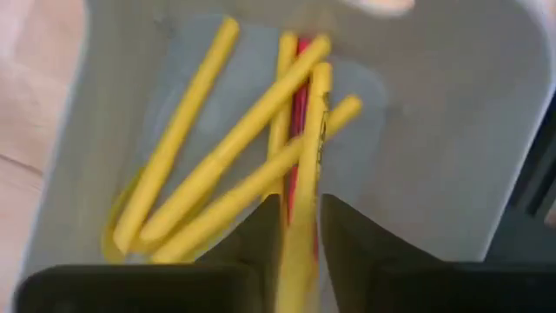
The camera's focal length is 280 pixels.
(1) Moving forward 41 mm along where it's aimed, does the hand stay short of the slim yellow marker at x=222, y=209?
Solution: No.
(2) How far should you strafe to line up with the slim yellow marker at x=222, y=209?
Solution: Approximately 3.5 cm left.
